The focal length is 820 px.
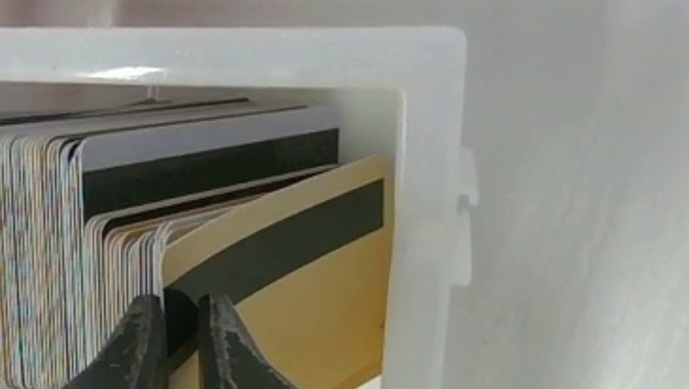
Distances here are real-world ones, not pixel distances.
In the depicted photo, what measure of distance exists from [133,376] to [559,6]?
151mm

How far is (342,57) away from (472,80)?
79mm

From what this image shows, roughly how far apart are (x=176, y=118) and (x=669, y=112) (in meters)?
0.119

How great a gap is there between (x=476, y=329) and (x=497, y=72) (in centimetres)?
6.8

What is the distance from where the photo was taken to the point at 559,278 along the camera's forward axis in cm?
22.3

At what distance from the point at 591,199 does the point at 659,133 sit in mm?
22

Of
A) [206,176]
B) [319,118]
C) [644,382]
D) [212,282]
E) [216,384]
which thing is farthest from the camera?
[644,382]

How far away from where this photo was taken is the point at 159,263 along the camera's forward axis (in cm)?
14.6

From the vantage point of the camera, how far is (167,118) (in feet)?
0.559

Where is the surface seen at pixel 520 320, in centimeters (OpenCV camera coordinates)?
(4.5, 3.3, 22.6)

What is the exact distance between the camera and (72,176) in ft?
0.489

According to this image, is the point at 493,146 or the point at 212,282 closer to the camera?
the point at 212,282

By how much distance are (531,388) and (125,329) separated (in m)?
0.141

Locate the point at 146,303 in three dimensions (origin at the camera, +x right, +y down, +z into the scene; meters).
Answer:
(-0.033, 0.018, 0.132)

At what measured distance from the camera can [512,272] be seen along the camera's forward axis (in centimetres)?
22.4

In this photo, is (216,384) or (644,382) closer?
(216,384)

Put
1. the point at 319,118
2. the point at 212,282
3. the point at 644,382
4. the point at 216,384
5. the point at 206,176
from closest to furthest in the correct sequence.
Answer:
the point at 216,384 < the point at 212,282 < the point at 206,176 < the point at 319,118 < the point at 644,382

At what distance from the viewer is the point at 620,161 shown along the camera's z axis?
0.215 meters

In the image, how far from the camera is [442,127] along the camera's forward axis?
14.5 cm

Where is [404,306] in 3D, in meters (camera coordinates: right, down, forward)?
(0.010, 0.021, 0.153)

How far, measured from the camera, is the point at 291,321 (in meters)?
0.162

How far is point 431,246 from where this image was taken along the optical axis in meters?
0.151

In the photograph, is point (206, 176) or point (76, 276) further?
point (206, 176)
